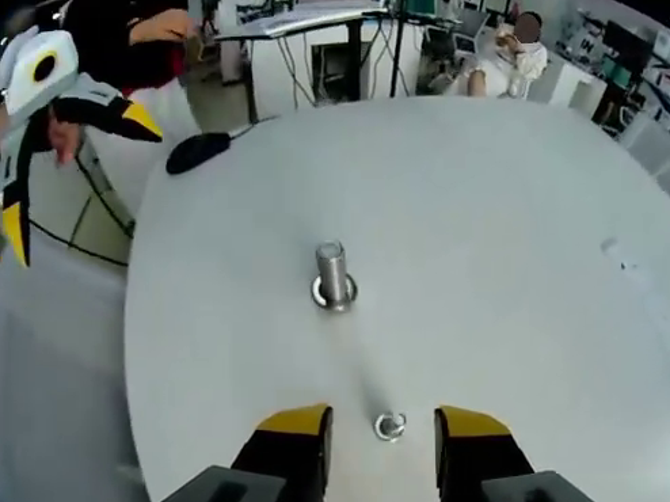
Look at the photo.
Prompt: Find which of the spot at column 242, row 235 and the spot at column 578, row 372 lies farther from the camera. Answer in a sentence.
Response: In this photo, of the spot at column 242, row 235 and the spot at column 578, row 372, the more distant one is the spot at column 242, row 235.

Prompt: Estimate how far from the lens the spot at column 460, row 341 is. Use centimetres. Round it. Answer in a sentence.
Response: In this image, the depth of the spot at column 460, row 341 is roughly 21 cm.

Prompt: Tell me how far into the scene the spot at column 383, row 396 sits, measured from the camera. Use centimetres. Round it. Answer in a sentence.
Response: The depth of the spot at column 383, row 396 is 19 cm.

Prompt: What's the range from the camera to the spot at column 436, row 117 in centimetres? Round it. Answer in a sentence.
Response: The spot at column 436, row 117 appears at a camera distance of 46 cm.

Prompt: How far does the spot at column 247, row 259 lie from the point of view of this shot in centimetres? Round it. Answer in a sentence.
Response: The distance from the camera to the spot at column 247, row 259 is 27 cm.

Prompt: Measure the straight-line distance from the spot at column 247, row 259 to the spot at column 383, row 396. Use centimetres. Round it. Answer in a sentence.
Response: Measured point to point, the spot at column 247, row 259 and the spot at column 383, row 396 are 18 cm apart.

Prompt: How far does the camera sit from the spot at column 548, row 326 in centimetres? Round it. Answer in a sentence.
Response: The camera's distance to the spot at column 548, row 326 comes out to 21 cm.

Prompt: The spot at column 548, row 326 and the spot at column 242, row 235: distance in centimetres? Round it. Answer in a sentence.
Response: The distance of the spot at column 548, row 326 from the spot at column 242, row 235 is about 32 cm.

